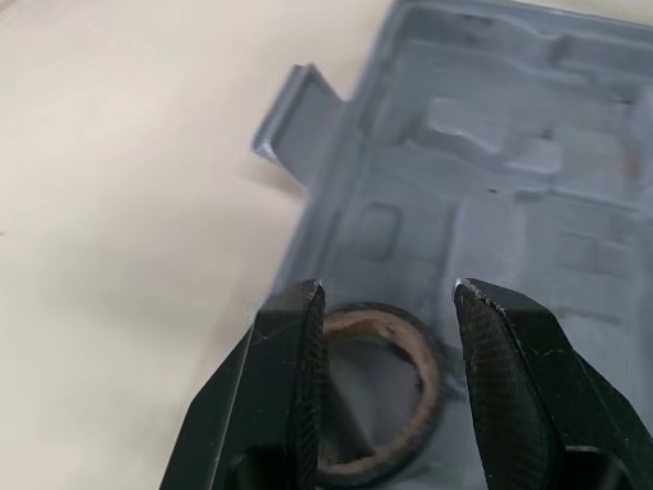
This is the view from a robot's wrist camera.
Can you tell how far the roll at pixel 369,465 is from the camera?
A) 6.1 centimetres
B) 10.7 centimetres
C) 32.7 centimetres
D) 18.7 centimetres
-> B) 10.7 centimetres
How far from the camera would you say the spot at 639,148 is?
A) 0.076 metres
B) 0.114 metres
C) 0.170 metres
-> C) 0.170 metres
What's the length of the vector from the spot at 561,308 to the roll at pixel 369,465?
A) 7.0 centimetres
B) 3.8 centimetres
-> A) 7.0 centimetres
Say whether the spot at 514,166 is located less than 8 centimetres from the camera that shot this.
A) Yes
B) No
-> B) No
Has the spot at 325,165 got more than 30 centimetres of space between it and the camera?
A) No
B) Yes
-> A) No
